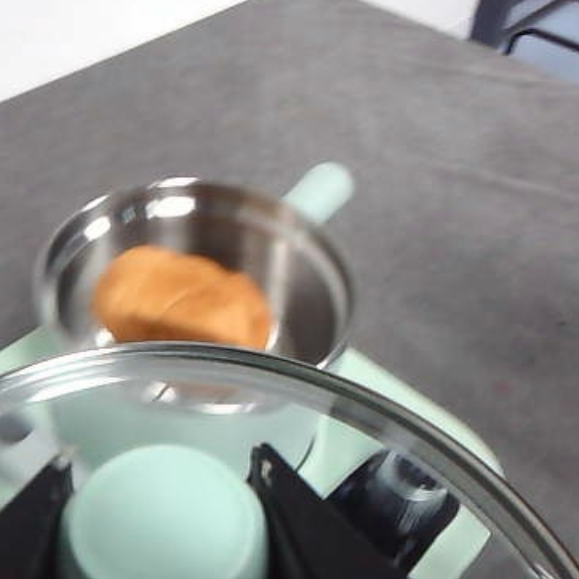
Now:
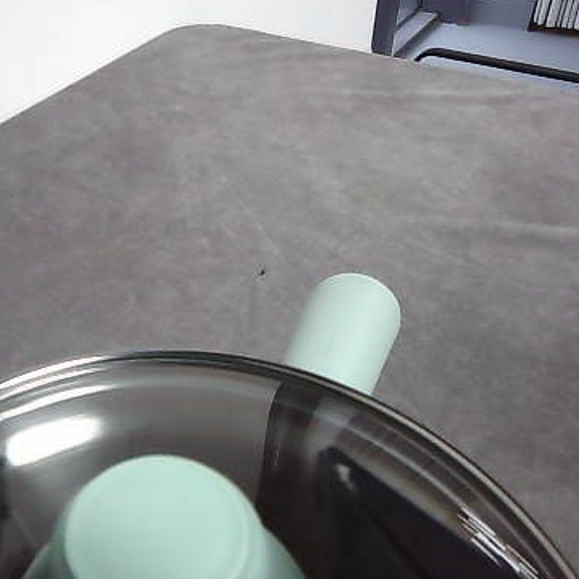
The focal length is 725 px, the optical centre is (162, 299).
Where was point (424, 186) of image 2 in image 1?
[439, 138]
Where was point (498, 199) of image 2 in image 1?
[489, 156]
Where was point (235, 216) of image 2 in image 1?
[296, 137]
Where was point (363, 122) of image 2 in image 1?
[413, 84]
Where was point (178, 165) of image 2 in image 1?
[264, 95]
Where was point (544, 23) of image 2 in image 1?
out of view
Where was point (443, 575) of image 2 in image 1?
on the gripper
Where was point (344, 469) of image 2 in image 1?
on the gripper
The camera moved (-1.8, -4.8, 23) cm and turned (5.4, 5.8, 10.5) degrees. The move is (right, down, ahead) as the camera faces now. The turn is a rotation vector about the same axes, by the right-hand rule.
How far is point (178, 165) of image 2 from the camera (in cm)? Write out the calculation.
Same point in image 1: (264, 95)
Lens distortion: small
Corrected for the turn = (264, 95) rotated by (-5.4, -5.8, -10.5) degrees = (157, 160)
Disparity in x = 157 - 178 = -21 px
Pixels from centre = 157 - 162 = -5 px
Depth = (focal length * move right - pixels from centre * move ahead) / disparity = (725 * (-1.8) - (-5) * 23) / (-21) = (-1305 - (-115)) / (-21) = -1190 / (-21) = 56.7 cm
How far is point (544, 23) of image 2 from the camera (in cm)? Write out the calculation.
Same point in image 1: out of view, so can't triangulate
Depth ~ 288.0 cm
